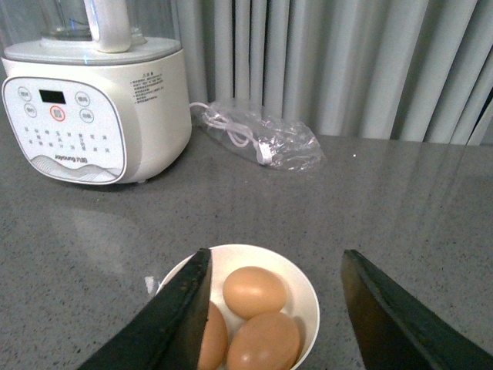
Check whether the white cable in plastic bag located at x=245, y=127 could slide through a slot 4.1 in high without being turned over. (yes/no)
yes
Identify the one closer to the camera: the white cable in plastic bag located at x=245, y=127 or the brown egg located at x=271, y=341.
brown egg
